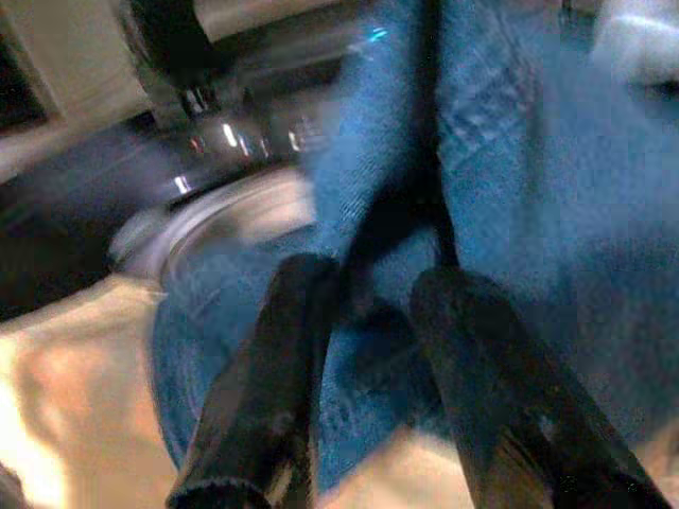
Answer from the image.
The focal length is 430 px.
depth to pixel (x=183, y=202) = 586 millimeters
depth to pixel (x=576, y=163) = 103 millimeters
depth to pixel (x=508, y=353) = 66 millimeters
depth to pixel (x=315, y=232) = 106 millimeters
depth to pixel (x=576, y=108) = 102 millimeters
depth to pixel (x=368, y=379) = 110 millimeters
